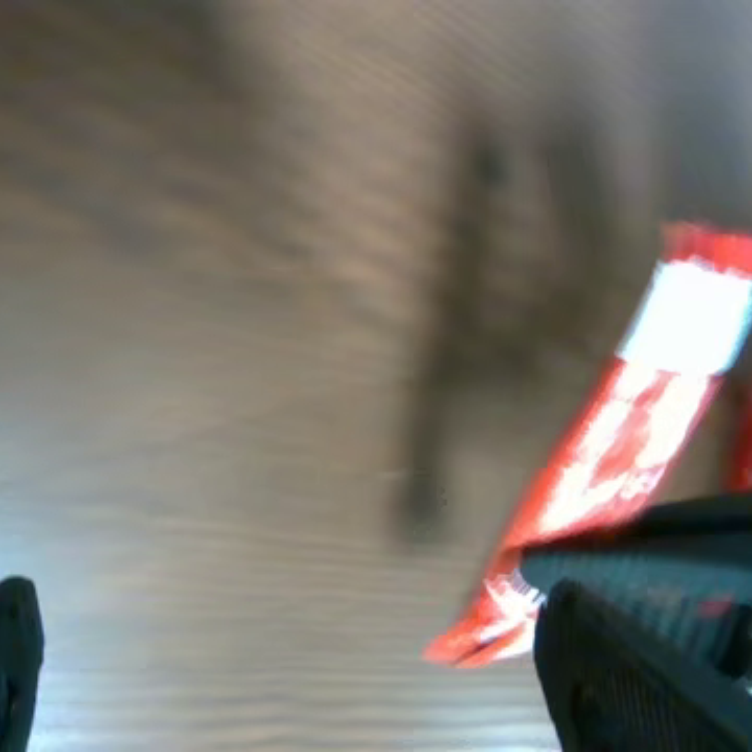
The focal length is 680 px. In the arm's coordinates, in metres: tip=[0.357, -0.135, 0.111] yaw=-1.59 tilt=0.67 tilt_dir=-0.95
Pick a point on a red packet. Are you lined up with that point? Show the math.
Red packet: at (621, 445)
Going straight down, the gripper lands at: (55, 463)
Error right in the picture ≈ 0.132 m
Error up in the picture ≈ 0.008 m
Picture right, in the arm's axes = (cos(yaw), sin(yaw)) = (cos(-1.59), sin(-1.59)) = (-0.019, -1.000)
Picture up, in the arm's axes = (-sin(yaw), cos(yaw)) = (1.000, -0.019)
Move = error right · picture right + error up · picture up = 0.132 · (-0.019, -1.000) + 0.008 · (1.000, -0.019) = (0.005, -0.132) m
New position = tip + move = (0.357, -0.135) + (0.005, -0.132) = (0.362, -0.267) m
Distance to move = √(0.005² + (-0.132)²) = 0.132 m
Lined up (within 0.02 m)? 0.132 ≥ 0.02, so no
